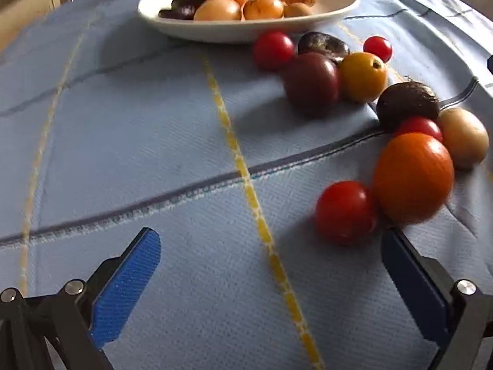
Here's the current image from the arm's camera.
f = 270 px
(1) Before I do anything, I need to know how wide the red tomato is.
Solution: About 3 centimeters
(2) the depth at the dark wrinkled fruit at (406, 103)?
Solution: About 15 centimeters
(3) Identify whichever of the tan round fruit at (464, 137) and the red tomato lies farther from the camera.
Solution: The tan round fruit
